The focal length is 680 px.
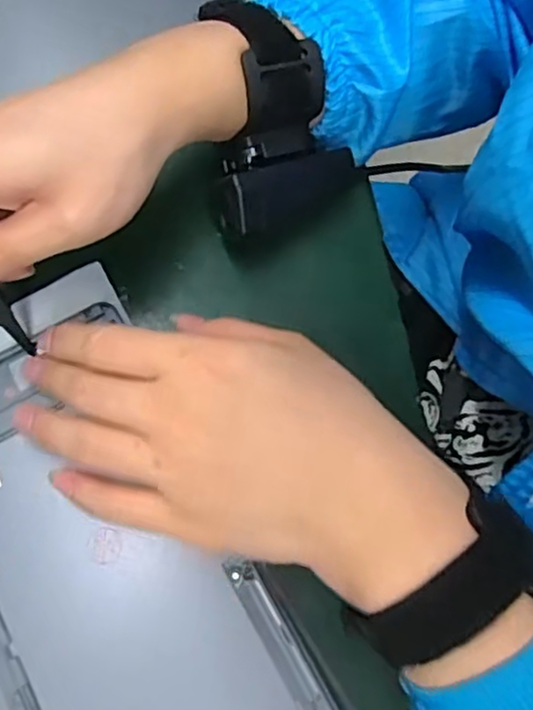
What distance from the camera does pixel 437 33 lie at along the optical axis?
0.302 m

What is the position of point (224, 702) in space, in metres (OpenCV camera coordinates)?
(-0.019, 0.141, 0.298)

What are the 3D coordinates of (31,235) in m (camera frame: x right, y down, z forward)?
(-0.090, -0.046, 0.248)

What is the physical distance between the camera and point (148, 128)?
0.254 meters

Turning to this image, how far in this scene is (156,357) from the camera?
0.254m

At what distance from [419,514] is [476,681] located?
4.9cm

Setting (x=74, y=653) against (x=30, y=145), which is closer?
(x=30, y=145)

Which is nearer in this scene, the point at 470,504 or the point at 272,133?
the point at 470,504

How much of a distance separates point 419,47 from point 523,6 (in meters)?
0.048

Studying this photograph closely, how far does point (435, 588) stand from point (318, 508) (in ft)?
0.139

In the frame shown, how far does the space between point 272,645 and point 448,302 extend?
0.784ft

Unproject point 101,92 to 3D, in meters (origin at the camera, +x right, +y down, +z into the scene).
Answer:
(-0.064, -0.102, 0.249)

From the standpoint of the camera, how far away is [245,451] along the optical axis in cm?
24.1

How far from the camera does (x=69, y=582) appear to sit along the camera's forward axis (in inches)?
11.72

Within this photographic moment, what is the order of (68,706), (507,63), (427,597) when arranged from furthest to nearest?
1. (507,63)
2. (68,706)
3. (427,597)

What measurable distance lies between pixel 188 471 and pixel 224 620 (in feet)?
0.303

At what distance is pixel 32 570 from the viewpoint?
0.297 m

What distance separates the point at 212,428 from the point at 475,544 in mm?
93

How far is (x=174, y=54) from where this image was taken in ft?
0.877

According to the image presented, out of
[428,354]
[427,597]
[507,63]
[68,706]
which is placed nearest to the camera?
[427,597]

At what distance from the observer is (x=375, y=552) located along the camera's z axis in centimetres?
23.4

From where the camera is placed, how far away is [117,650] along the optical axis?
0.297 m

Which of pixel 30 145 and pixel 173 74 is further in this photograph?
pixel 173 74
